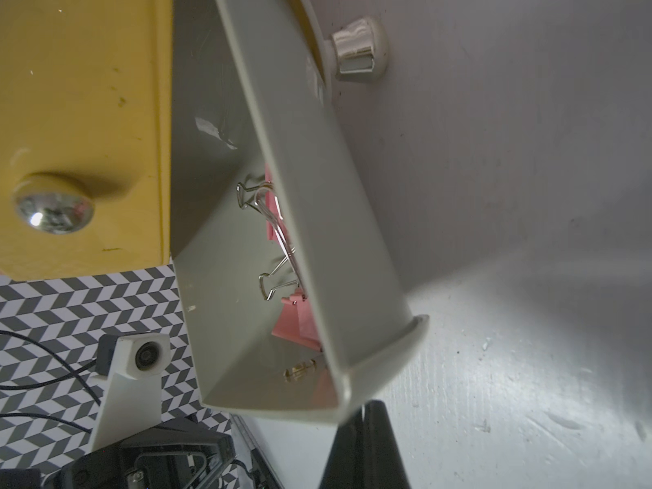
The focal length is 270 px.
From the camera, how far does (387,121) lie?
140 millimetres

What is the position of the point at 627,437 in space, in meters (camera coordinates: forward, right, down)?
(0.080, 0.096, 0.057)

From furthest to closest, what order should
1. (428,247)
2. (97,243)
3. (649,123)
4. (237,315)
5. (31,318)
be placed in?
1. (31,318)
2. (237,315)
3. (97,243)
4. (428,247)
5. (649,123)

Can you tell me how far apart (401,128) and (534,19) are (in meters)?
0.057

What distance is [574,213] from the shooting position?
0.085m

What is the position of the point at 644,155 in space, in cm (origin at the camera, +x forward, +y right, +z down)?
(7.1, 8.7, -2.3)

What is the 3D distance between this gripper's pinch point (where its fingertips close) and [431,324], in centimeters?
6.4

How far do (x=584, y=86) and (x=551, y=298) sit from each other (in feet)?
0.208

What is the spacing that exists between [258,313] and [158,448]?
11.3 cm

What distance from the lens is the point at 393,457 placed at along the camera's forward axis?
0.064m

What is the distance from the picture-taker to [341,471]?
0.060 meters

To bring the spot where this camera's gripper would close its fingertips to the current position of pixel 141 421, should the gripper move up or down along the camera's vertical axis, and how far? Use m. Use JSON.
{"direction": "down", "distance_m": 0.082}

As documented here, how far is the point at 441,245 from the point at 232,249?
16.1 cm

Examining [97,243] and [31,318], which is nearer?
[97,243]

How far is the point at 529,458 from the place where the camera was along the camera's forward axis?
104 mm

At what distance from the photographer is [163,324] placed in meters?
0.637

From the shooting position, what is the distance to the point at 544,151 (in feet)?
0.292

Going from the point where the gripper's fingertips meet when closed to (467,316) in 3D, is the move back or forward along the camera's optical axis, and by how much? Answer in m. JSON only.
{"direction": "forward", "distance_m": 0.027}

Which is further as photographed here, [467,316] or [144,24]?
[467,316]

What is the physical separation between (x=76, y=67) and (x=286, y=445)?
36.5cm

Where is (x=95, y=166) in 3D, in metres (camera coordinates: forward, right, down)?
(0.108, -0.086, -0.027)

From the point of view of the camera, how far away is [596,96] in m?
0.077

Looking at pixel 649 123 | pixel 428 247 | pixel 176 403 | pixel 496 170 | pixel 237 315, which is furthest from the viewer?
pixel 176 403

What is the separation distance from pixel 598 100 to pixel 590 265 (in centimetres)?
4.6

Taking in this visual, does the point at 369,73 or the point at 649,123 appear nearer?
the point at 649,123

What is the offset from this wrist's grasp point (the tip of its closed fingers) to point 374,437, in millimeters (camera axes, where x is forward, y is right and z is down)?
(-22, 4, -6)

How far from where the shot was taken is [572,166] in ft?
0.275
